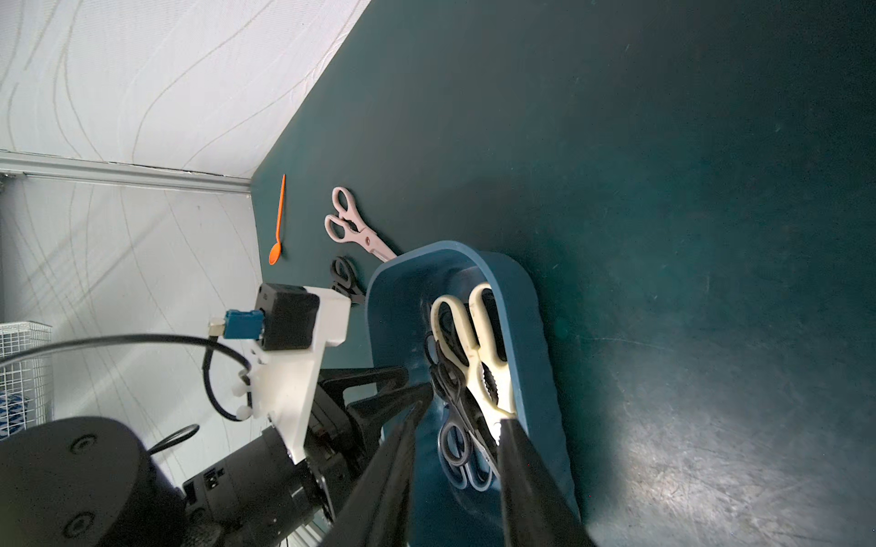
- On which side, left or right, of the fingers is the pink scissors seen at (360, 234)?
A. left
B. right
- A
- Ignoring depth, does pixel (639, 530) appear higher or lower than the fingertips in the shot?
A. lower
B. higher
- A
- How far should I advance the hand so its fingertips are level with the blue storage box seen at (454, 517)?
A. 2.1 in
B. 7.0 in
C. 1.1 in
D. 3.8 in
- D
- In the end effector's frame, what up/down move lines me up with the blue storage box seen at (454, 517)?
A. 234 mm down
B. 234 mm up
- A
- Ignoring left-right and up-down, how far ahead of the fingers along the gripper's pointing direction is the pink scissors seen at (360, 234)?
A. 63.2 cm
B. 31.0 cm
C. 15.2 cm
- B
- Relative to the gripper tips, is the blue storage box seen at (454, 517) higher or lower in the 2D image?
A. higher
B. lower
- B
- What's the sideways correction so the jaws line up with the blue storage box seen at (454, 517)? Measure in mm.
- 10 mm to the right
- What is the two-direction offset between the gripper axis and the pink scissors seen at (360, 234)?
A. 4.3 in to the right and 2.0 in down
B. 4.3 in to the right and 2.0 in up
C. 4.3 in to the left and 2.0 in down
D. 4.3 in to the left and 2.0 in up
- C
